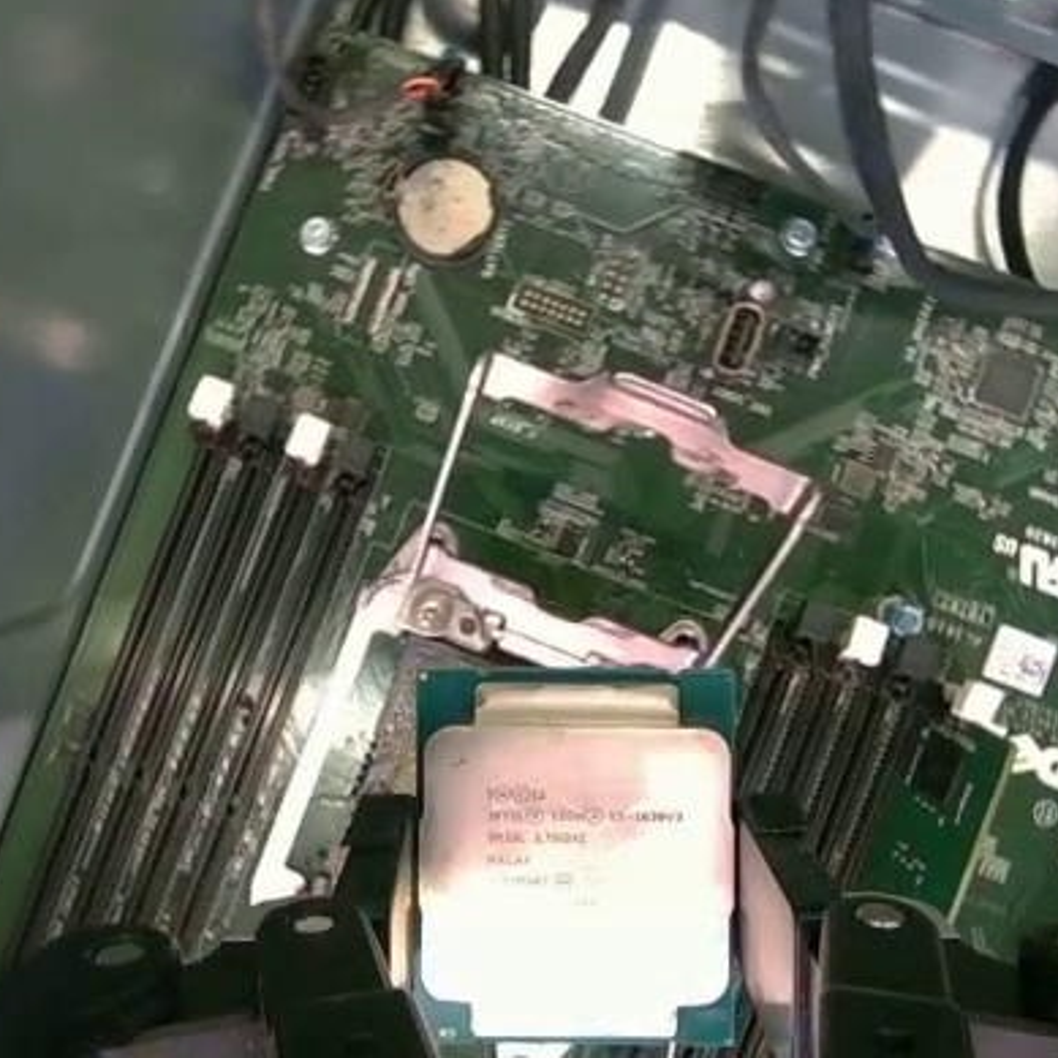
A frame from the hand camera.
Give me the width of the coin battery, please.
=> The estimated width of the coin battery is 2.1 cm.
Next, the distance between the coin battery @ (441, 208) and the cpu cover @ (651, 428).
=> The segment joining the coin battery and the cpu cover has a length of 6.3 cm.
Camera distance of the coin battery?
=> The distance from the camera to the coin battery is 22.3 cm.
